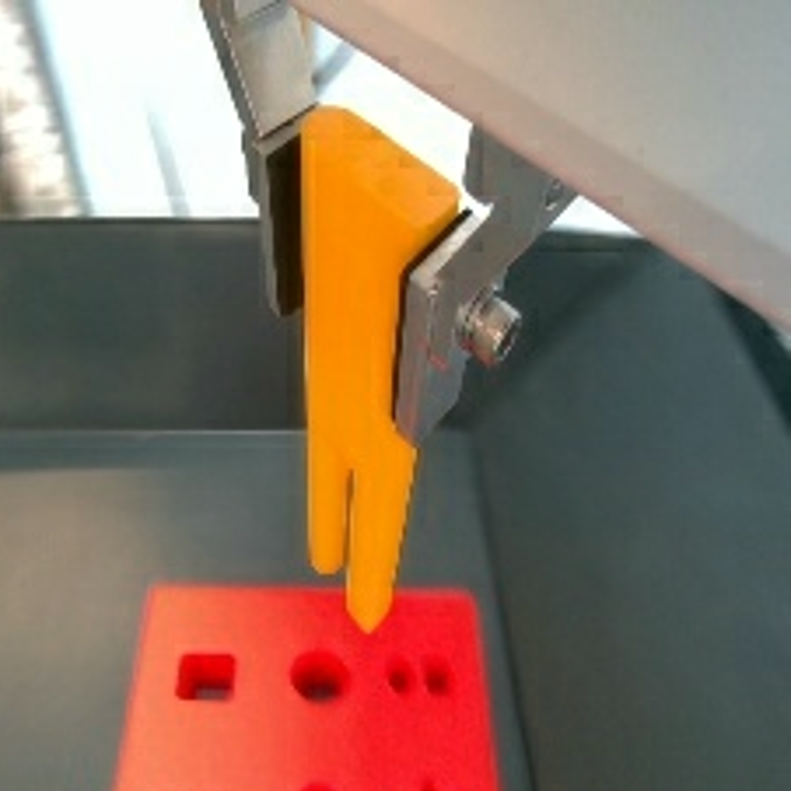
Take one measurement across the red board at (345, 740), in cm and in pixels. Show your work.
Real size ≈ 22.8 cm
Edge pixels: (127, 740), (491, 740)
Size in pixels = 491 - 127 = 364 px
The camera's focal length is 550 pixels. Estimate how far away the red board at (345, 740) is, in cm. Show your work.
Distance from the camera = focal length · real size / size in pixels = 550 · 22.8 / 364 = 34.5 cm
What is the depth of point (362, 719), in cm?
34.9
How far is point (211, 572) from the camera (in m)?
0.45
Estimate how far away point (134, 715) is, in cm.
34.4
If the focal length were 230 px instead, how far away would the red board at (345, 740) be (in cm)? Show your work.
Distance from the camera = focal length · real size / size in pixels = 230 · 22.8 / 364 = 14.4 cm
